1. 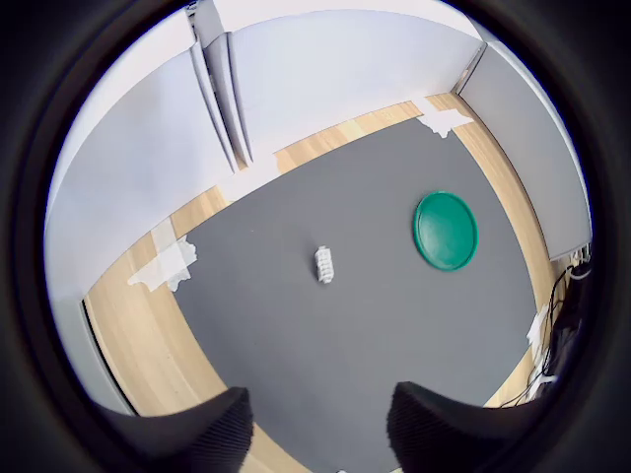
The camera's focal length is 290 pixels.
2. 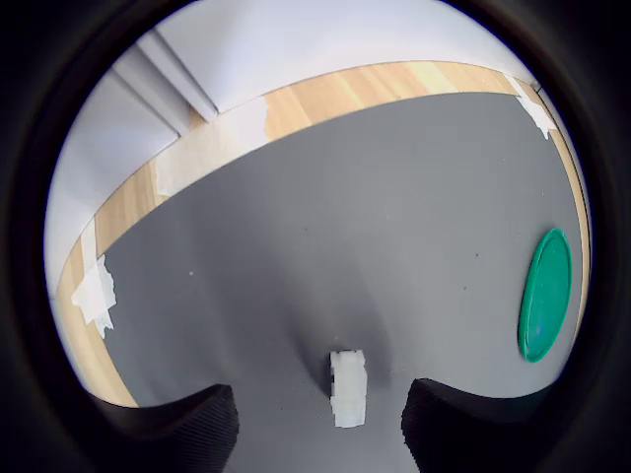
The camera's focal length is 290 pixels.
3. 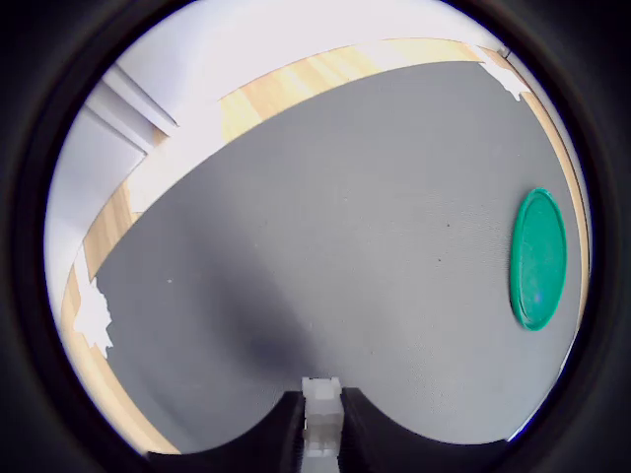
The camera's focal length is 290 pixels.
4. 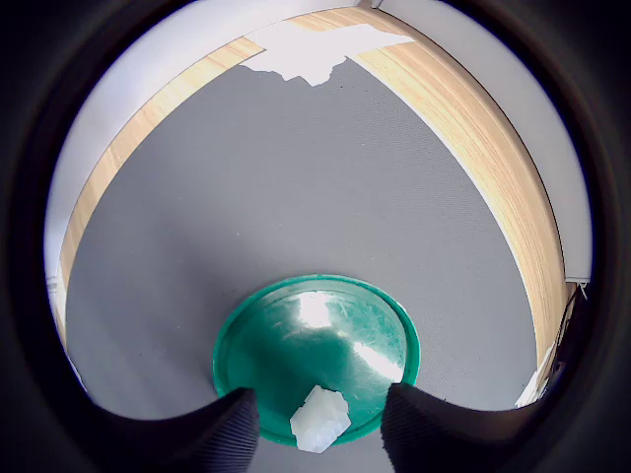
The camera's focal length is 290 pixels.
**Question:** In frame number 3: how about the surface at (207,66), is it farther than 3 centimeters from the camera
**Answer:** Yes

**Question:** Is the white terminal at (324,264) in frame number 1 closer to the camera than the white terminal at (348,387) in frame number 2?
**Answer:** No

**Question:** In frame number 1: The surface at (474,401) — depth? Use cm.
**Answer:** About 22.5 centimeters

